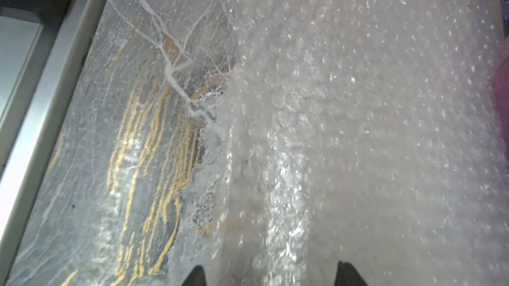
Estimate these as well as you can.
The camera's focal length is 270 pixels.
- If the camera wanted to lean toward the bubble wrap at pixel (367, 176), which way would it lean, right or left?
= right
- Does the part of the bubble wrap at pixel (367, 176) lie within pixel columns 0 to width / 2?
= no
